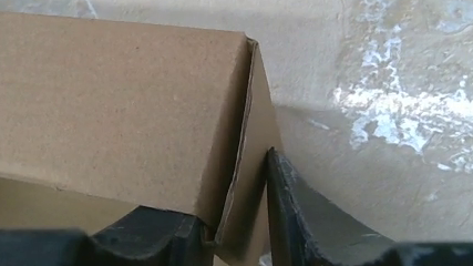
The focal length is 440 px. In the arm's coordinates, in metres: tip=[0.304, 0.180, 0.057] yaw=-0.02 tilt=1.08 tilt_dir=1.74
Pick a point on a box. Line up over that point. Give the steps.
Box: pixel (45, 120)
Spot straight below the gripper: (241, 160)
Offset right in the picture ≈ -0.032 m
Offset up in the picture ≈ 0.007 m
Picture right, in the arm's axes = (cos(yaw), sin(yaw)) = (cos(-0.02), sin(-0.02)) = (1.000, -0.020)
Picture up, in the arm's axes = (-sin(yaw), cos(yaw)) = (0.020, 1.000)
Move = offset right × picture right + offset up × picture up = -0.032 × (1.000, -0.020) + 0.007 × (0.020, 1.000) = (-0.032, 0.008) m
Goal = tip + move = (0.304, 0.180) + (-0.032, 0.008) = (0.272, 0.188) m
Length of the move = √((-0.032)² + 0.008²) = 0.033 m
Lined up before moving (within 0.02 m)? 0.033 ≥ 0.02, so no
